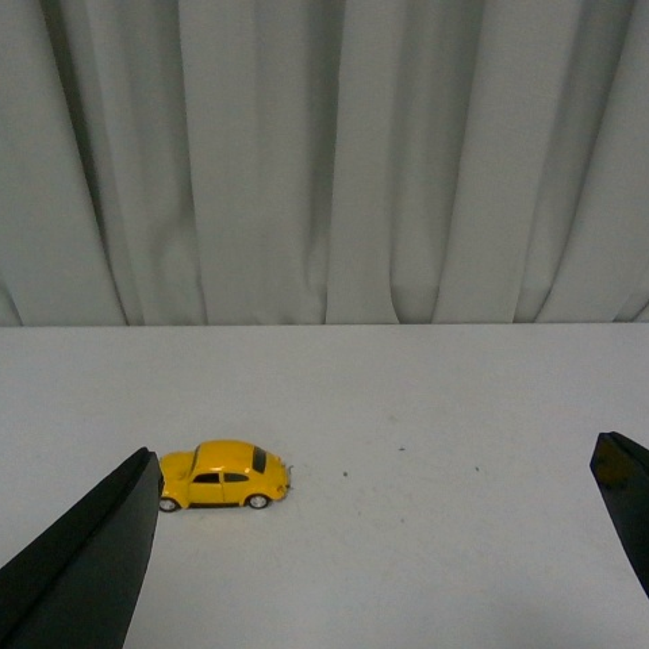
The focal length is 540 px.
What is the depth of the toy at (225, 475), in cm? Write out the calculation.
Real size ≈ 4.7 cm
Endpoints: (224, 439), (226, 504)
Size in the image = √((226 - 224)² + (504 - 439)²) = 65 px
Distance = focal length × real size / size in the image = 540 × 4.7 / 65 = 39.0 cm
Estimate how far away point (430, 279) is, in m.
0.59
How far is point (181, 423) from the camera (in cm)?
52.7
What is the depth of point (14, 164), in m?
0.51
